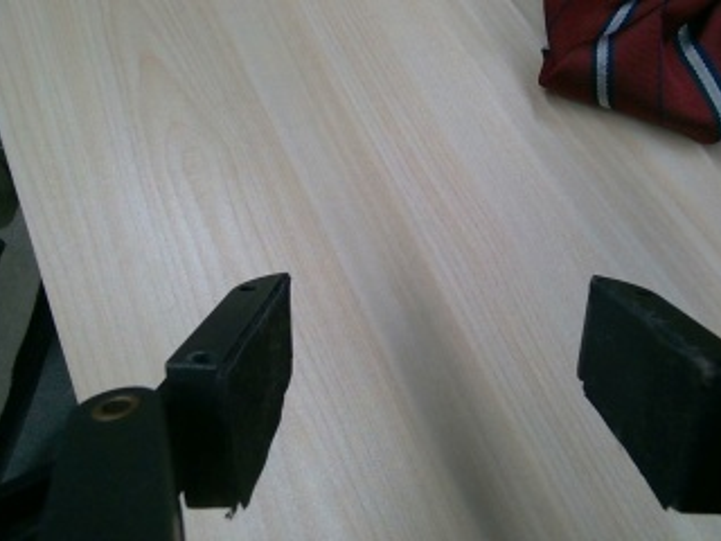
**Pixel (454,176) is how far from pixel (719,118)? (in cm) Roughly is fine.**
9 centimeters

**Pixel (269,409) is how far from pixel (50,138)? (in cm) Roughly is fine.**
19 centimeters

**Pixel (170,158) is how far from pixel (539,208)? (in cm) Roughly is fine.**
15 centimeters

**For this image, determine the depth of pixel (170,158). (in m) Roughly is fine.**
0.20 meters

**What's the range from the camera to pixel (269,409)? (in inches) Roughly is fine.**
3 inches

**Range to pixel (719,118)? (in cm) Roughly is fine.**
16 centimeters

